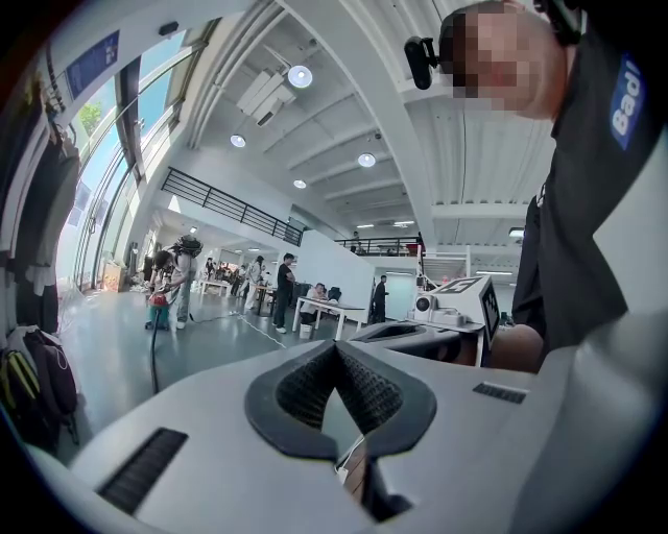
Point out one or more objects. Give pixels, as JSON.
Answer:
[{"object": "hose", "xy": [152, 358]}]

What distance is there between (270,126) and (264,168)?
1.89m

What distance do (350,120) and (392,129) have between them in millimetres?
4560

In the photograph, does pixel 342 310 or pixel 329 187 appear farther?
pixel 329 187

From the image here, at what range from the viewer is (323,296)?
11.975 ft

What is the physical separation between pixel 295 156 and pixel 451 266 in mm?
6837

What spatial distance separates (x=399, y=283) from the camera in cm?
650.8

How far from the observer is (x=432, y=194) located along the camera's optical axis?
201.8 cm

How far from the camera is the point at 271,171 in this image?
20.189ft

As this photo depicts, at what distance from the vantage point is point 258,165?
5.61 meters

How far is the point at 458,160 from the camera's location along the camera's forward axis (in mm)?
1310

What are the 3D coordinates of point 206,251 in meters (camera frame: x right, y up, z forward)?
(-7.012, 0.692, 7.376)

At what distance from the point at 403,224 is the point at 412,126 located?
29.574ft

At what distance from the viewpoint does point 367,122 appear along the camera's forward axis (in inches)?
155.14

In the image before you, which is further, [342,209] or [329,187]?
[342,209]

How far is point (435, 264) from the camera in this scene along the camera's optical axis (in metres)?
1.88

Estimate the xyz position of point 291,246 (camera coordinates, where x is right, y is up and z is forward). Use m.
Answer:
(-1.956, 0.848, 7.379)

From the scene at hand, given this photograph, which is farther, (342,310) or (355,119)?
(355,119)
